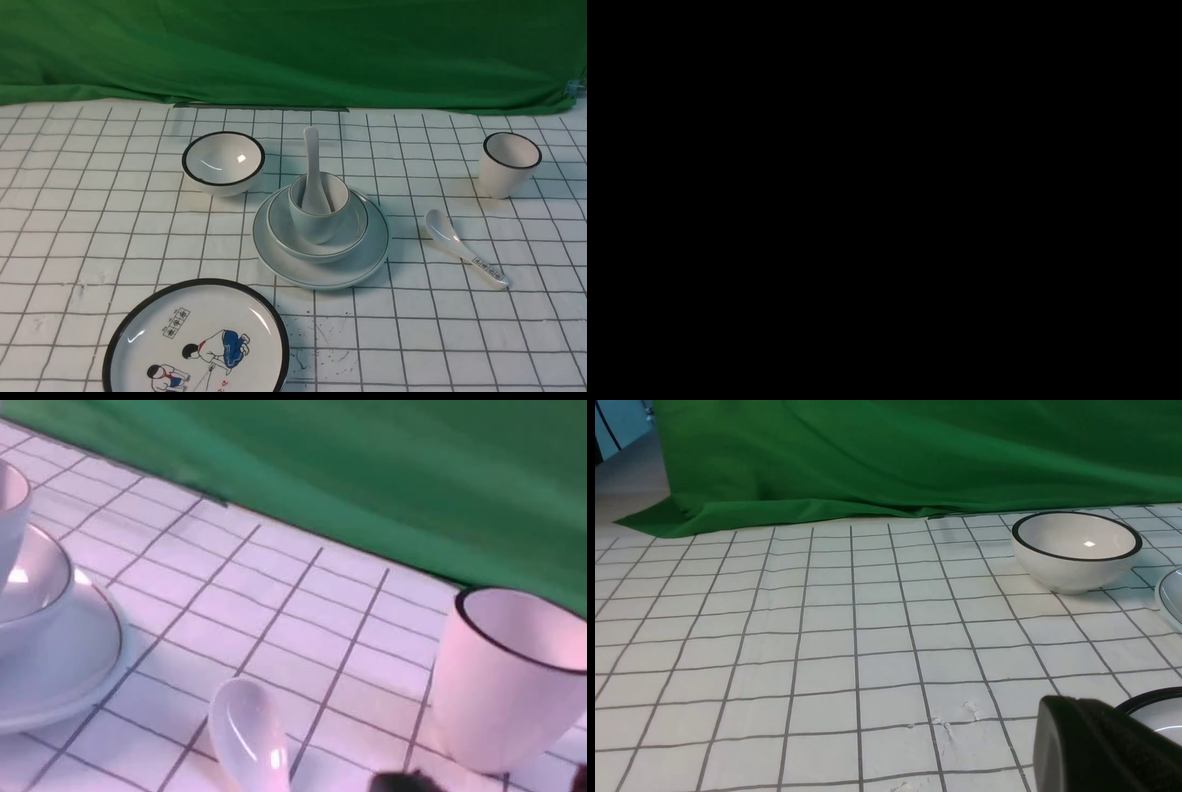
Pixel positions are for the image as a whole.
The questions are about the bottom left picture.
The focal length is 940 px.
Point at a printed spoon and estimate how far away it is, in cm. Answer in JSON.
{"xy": [265, 773], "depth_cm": 43.2}
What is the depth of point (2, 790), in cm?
39.8
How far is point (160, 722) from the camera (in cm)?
46.2
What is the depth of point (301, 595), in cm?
60.9
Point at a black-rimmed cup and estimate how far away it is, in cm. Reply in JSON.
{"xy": [519, 679], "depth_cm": 43.4}
